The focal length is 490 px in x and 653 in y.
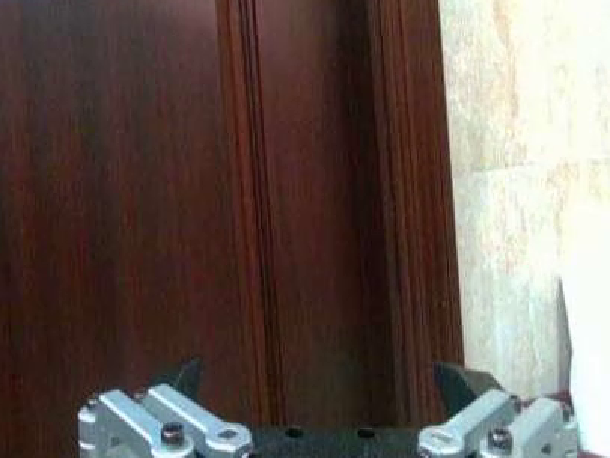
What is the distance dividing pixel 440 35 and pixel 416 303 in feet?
0.727

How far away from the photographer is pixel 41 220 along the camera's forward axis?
58.2cm

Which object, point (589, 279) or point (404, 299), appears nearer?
point (404, 299)

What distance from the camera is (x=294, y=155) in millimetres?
631

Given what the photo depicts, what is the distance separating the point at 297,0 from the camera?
626 mm

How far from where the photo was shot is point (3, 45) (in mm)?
568

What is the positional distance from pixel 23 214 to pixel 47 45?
0.509 feet

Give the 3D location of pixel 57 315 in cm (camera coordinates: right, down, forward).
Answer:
(-30.1, 7.9, 59.0)

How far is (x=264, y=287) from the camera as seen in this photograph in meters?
0.631

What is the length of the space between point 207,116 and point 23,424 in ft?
1.175

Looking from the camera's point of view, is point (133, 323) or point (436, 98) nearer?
point (436, 98)

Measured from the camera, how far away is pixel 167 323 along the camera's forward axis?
2.011 feet

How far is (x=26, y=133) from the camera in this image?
1.888 feet

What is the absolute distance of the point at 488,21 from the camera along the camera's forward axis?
1.852 ft

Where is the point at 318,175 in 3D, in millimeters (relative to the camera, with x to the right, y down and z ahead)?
(18, -53, 637)

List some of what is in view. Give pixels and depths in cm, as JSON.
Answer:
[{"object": "door panel", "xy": [79, 219], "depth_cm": 59.0}]

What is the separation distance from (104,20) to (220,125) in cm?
17.0

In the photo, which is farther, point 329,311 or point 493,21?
point 329,311
